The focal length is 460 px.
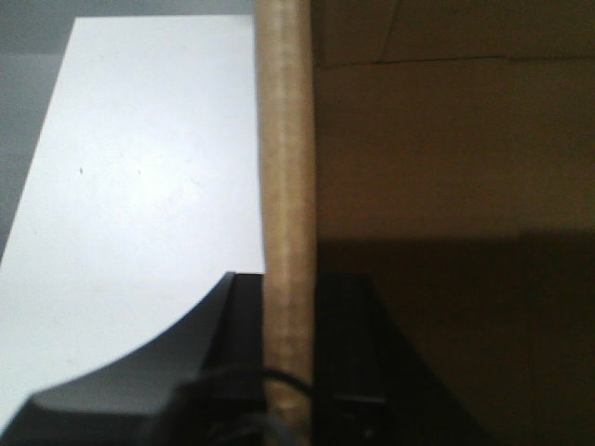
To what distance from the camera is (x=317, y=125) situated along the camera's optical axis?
0.31 m

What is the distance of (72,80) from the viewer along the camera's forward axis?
1.761 feet

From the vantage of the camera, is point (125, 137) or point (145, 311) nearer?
point (145, 311)

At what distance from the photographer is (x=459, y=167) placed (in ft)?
1.01

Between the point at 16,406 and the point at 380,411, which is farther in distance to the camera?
the point at 16,406

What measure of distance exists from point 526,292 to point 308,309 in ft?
0.83

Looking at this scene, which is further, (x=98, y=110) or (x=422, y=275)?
(x=98, y=110)

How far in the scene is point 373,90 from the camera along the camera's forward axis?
0.32m

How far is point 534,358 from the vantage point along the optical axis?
283mm

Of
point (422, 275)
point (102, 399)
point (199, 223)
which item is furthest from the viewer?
point (199, 223)

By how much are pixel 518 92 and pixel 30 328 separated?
42.7cm

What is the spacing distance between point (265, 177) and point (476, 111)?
0.27 metres

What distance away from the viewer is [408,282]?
292 millimetres

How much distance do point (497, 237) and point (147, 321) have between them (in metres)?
0.28

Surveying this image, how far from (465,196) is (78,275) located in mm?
355

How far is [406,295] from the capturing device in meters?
0.29

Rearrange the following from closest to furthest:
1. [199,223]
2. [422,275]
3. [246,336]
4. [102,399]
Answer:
[102,399] → [246,336] → [422,275] → [199,223]

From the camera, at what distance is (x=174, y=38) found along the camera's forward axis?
1.791ft

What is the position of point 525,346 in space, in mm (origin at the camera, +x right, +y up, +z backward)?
(146, -89, -285)

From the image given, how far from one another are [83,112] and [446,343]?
440mm

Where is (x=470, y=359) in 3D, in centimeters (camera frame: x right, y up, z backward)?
(11.2, -9.6, -28.3)

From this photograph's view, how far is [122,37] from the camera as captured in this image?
21.30 inches

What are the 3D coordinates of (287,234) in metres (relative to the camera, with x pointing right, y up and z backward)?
(0.000, -0.006, -0.090)
